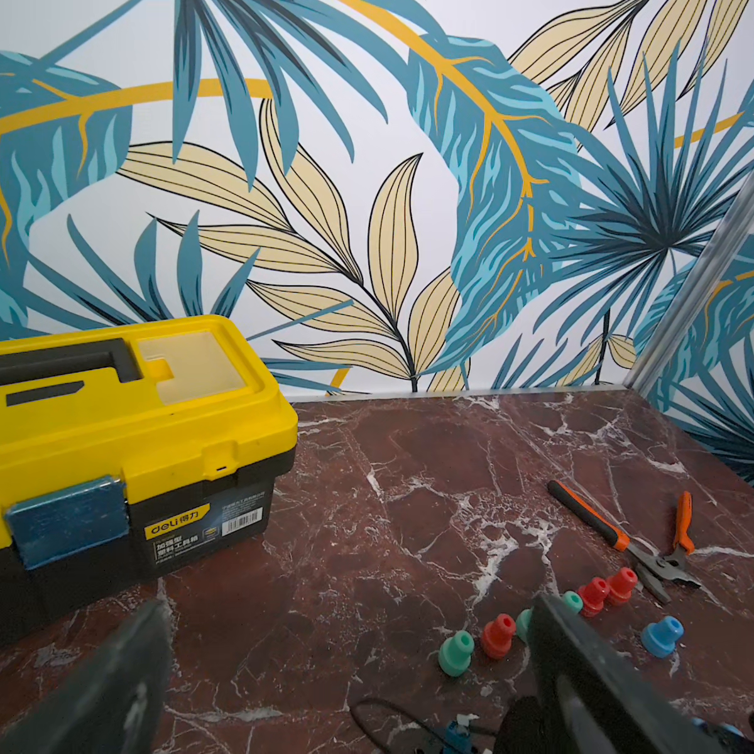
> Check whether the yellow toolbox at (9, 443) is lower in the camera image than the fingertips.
no
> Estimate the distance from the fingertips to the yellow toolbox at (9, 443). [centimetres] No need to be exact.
~28 centimetres
